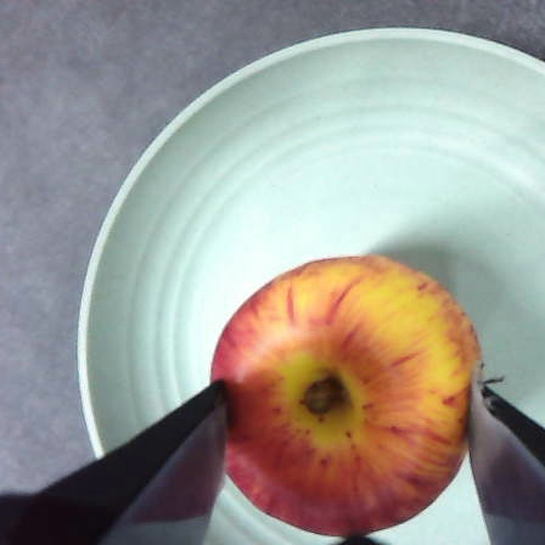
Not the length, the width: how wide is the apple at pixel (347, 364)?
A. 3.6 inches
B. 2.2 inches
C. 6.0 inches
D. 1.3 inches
B
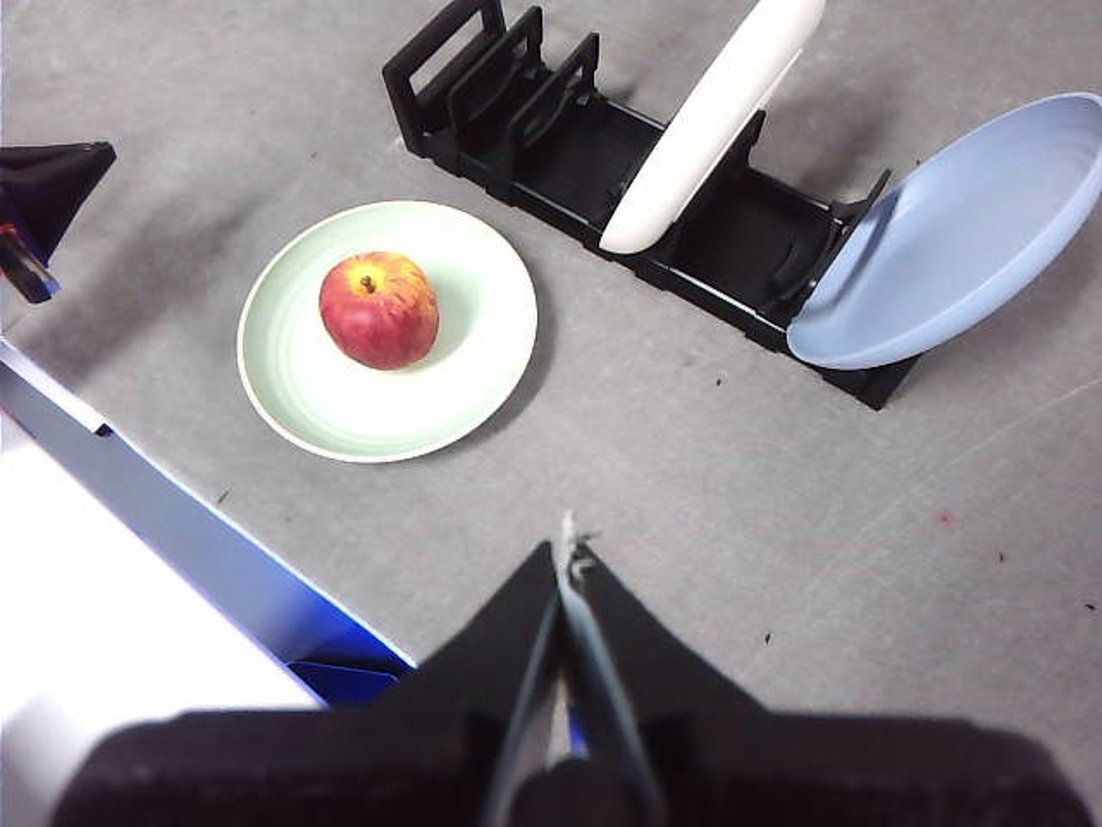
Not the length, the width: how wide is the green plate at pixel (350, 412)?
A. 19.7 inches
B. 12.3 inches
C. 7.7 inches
C
